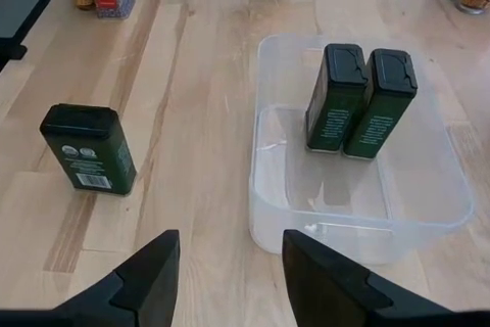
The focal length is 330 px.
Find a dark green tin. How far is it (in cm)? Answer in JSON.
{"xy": [81, 129], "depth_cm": 24.8}
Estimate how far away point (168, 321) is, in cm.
8.6
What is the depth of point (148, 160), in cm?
33.4
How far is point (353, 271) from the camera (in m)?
0.075
